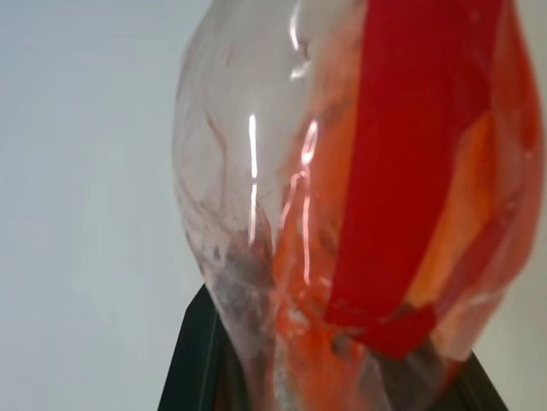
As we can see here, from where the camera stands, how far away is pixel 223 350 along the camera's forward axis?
0.208ft

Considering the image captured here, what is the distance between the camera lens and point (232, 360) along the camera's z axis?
0.209 feet

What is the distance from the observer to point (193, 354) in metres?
0.06

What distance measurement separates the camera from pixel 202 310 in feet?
0.23

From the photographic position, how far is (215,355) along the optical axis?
2.46 inches

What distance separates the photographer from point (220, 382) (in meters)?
0.06
